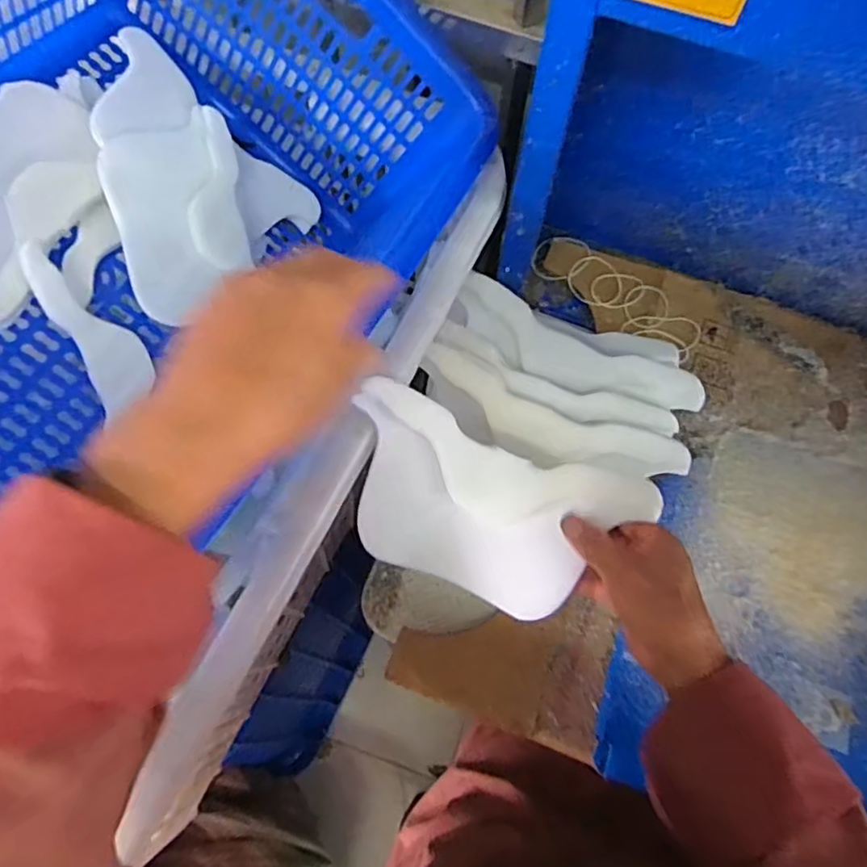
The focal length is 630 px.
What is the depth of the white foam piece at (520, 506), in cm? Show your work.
Edge pixels: (352, 401), (656, 520)
Physical size ≈ 24.9 cm
Size in the image = √((656 − 352)² + (520 − 401)²) = 326 px
Depth = focal length × physical size ÷ size in the image = 630 × 24.9 ÷ 326 = 48.1 cm
